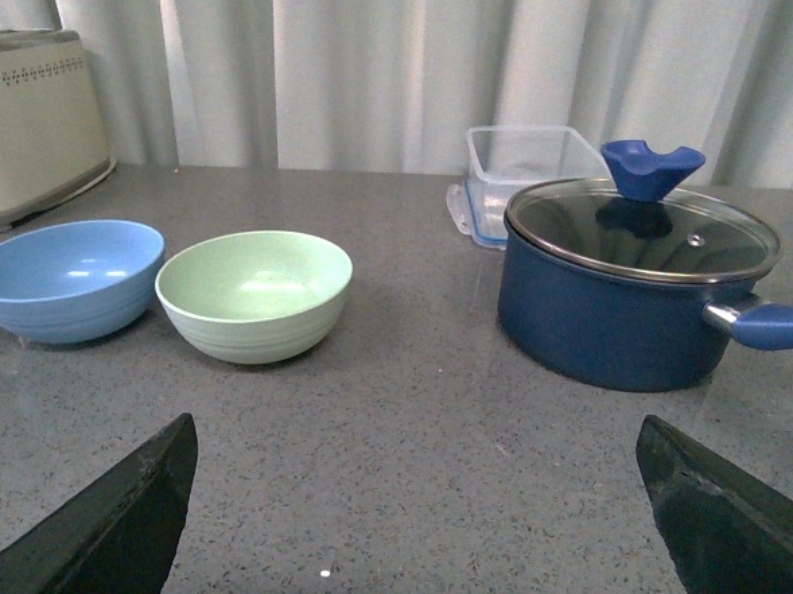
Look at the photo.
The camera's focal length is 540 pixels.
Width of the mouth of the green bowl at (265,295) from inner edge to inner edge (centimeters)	13
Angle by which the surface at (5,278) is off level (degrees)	60
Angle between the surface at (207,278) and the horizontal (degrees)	68
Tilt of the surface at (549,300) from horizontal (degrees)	86
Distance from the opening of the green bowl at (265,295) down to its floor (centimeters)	5
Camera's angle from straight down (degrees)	60
